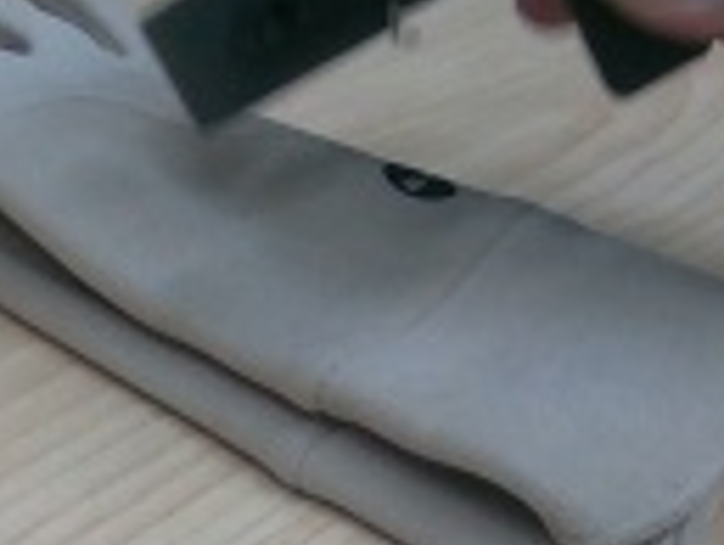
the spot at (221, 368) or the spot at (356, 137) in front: the spot at (221, 368)
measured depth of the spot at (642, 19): 0.20 m
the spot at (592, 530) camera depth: 0.18 m
